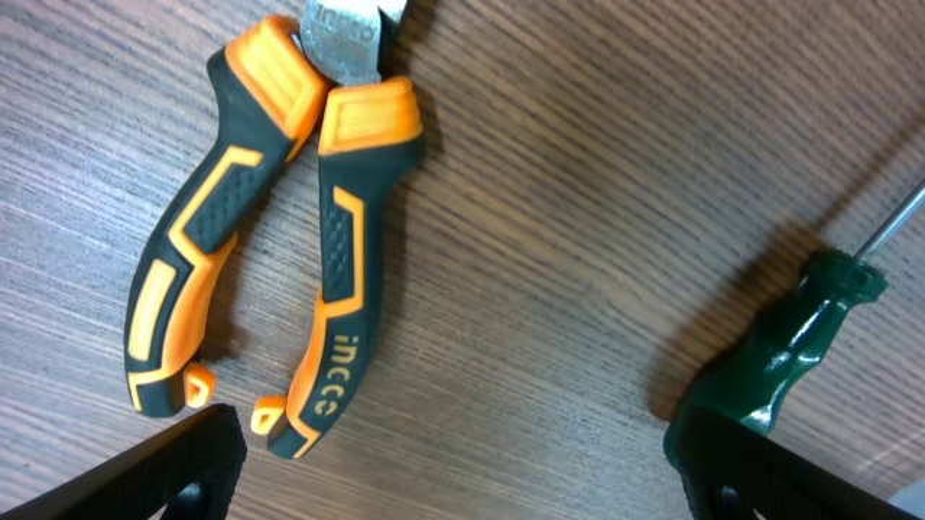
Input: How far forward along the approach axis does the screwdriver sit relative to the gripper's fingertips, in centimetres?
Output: The screwdriver: 2.6 cm.
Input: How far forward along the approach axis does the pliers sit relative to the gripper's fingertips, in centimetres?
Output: The pliers: 2.0 cm.
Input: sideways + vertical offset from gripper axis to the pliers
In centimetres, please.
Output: Adjust 3.4 cm left and 6.3 cm up.
